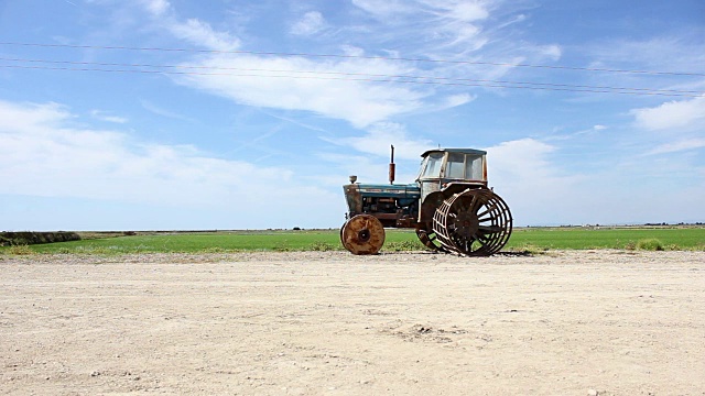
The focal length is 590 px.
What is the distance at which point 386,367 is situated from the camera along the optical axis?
14.8 ft

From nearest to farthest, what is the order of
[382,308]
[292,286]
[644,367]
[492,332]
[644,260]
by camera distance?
[644,367], [492,332], [382,308], [292,286], [644,260]

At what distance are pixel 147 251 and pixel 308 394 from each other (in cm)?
1772

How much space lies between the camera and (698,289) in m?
8.86

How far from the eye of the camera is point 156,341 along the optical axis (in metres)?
5.33

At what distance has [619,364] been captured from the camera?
182 inches

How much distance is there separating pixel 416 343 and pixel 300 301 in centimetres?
264

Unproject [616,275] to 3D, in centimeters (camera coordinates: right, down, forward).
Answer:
(490, 144, 1095)

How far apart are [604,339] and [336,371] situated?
2.64 meters

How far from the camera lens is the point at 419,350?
501 cm

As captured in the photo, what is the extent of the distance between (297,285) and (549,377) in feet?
18.2

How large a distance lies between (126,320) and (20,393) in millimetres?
2321

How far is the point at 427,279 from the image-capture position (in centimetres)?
1020

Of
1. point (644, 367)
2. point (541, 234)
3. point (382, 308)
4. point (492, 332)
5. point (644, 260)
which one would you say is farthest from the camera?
point (541, 234)

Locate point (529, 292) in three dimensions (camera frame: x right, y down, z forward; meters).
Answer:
(2.56, 1.36, 8.54)

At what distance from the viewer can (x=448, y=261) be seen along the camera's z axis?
15.0 meters

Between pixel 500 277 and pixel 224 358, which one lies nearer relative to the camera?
pixel 224 358

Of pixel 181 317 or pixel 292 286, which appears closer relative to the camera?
pixel 181 317

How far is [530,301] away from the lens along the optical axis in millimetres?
7555

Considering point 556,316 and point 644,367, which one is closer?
point 644,367

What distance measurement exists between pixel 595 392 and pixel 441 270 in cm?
833

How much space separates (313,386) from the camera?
4086mm

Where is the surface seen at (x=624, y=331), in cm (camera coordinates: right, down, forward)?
(265, 130, 575)
